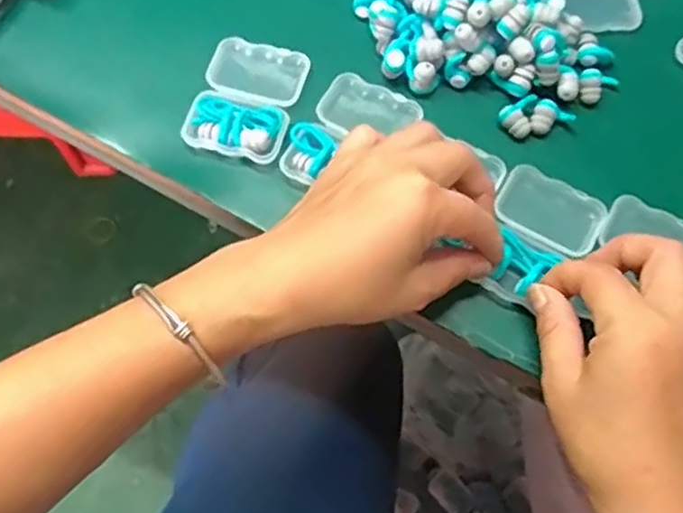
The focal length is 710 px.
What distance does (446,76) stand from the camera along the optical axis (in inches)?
16.30

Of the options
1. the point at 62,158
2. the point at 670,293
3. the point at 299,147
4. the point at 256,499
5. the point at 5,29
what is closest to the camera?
the point at 670,293

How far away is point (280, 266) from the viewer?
304 millimetres

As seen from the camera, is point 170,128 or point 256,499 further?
point 256,499

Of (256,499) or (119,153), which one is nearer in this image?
(119,153)

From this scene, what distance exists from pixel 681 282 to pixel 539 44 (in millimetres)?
160

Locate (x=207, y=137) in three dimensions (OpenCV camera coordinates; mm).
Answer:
(-74, -66, 392)

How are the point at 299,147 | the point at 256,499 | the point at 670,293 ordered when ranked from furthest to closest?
the point at 256,499 → the point at 299,147 → the point at 670,293

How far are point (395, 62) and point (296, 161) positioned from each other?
0.085 m

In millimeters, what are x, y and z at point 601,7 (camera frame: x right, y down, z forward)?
(162, -155, 441)

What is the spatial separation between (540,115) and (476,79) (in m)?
0.044

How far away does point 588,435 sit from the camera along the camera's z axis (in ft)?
0.954

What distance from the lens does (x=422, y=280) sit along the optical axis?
31.7 cm

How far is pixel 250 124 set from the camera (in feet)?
1.288

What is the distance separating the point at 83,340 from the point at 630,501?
23.1 centimetres

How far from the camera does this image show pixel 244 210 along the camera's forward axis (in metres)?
0.385

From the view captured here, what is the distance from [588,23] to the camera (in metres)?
0.435

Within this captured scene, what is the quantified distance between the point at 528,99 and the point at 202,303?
0.227 m

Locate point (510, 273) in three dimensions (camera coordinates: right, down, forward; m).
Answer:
(0.088, 0.009, 0.373)

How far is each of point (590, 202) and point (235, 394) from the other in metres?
0.312

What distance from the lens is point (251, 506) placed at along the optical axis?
1.641ft

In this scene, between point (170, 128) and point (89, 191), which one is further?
point (89, 191)

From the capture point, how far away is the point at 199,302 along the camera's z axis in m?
0.299
